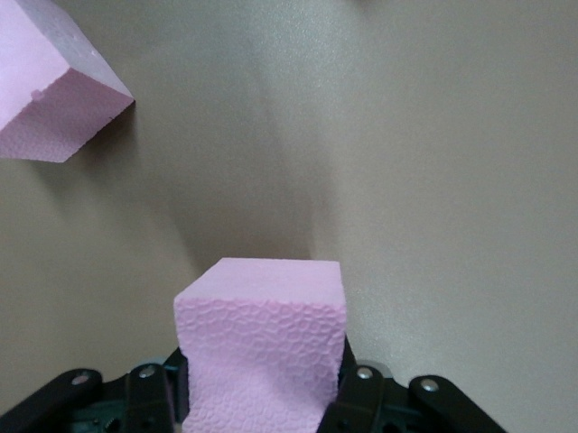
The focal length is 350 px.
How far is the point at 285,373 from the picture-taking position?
4.62 inches

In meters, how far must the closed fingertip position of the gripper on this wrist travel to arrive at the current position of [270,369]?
0.048

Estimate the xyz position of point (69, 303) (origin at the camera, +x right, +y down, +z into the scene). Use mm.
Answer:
(-141, 53, 220)

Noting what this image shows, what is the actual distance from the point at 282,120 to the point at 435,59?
9.3 cm

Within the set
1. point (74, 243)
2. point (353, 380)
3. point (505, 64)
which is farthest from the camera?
point (74, 243)

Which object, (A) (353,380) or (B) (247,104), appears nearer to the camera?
(A) (353,380)

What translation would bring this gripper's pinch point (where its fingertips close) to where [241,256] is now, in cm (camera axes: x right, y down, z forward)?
(-2.0, -4.0, 4.9)

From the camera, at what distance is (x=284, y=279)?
0.139 metres

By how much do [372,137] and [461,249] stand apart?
85mm

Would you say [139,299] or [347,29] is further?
[139,299]

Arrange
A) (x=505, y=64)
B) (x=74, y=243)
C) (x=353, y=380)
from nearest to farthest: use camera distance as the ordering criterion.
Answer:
1. (x=353, y=380)
2. (x=505, y=64)
3. (x=74, y=243)

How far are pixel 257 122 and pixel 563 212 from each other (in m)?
0.186

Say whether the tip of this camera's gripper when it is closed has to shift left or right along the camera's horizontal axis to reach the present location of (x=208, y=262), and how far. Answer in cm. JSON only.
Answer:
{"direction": "left", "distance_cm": 4.1}

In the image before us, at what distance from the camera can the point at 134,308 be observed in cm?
21.9

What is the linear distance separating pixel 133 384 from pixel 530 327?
0.221 meters

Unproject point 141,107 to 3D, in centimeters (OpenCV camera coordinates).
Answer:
(-8.9, -6.7, 20.6)

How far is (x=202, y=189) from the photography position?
0.687 ft

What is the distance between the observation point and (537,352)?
0.213m

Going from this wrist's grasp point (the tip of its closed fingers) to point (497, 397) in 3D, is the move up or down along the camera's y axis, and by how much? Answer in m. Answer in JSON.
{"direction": "down", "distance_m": 0.049}

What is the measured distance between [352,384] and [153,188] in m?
0.161

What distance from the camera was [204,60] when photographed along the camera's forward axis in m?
0.201

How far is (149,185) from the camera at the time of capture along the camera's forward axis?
210 mm

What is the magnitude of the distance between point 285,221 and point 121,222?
101 millimetres

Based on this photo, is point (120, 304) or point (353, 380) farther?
point (120, 304)

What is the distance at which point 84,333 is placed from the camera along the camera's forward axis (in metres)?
0.222

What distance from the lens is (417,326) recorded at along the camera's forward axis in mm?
214

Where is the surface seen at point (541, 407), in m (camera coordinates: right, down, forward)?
(0.155, 0.117, 0.217)
